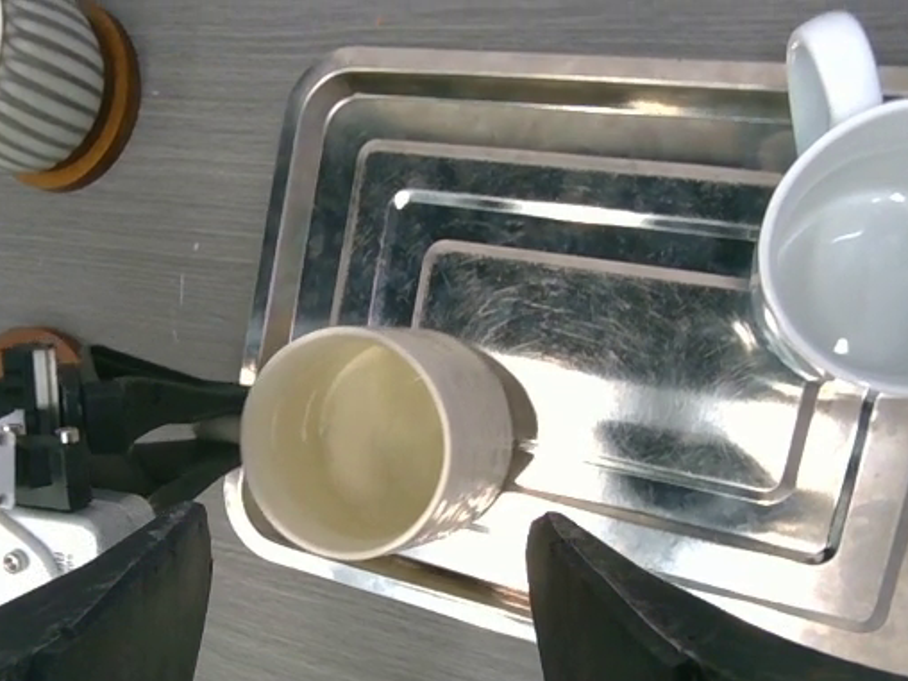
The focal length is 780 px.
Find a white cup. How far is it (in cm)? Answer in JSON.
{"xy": [378, 415], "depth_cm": 37.6}
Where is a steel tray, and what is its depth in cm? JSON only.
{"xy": [521, 201], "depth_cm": 35.5}
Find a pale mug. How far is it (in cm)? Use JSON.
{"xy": [25, 45], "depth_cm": 36.7}
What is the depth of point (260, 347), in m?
0.400
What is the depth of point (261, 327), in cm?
40.0
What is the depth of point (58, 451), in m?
0.192
